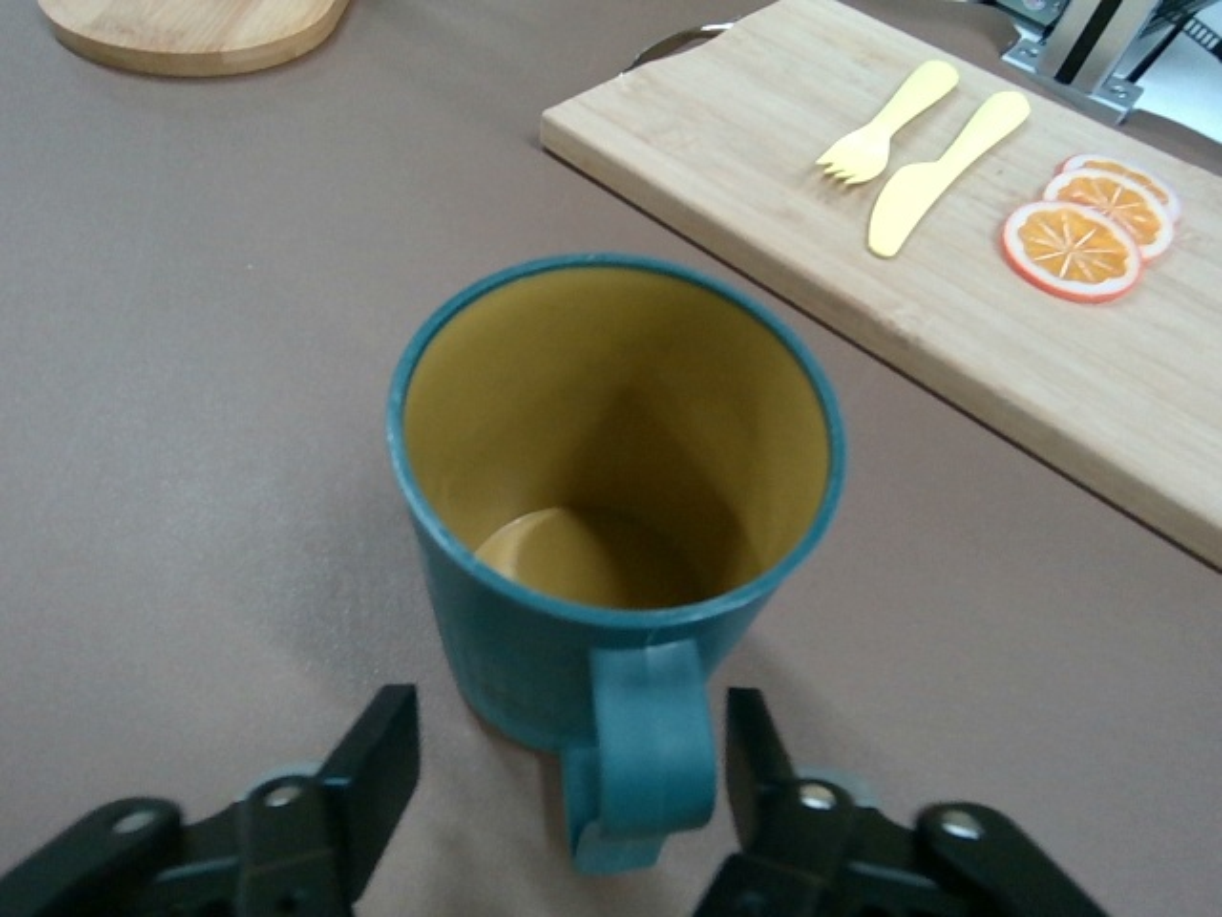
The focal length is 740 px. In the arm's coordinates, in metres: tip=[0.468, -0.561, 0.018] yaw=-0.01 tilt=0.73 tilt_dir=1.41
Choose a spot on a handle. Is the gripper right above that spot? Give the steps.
Handle: pixel (642, 759)
Where the gripper would land: (570, 746)
Offset right in the image ~ 0.007 m
Offset up in the image ~ -0.018 m
Image right, in the arm's axes = (cos(yaw), sin(yaw)) = (cos(-0.01), sin(-0.01)) = (1.000, -0.010)
Image up, in the arm's axes = (-sin(yaw), cos(yaw)) = (0.010, 1.000)
Move = offset right * image right + offset up * image up = 0.007 * (1.000, -0.010) + (-0.018) * (0.010, 1.000) = (0.007, -0.018) m
New position = tip + move = (0.468, -0.561) + (0.007, -0.018) = (0.475, -0.579) m
Distance to move = sqrt(0.007**2 + (-0.018)**2) = 0.019 m
Lined up (within 0.02 m)? 0.019 < 0.02, so yes
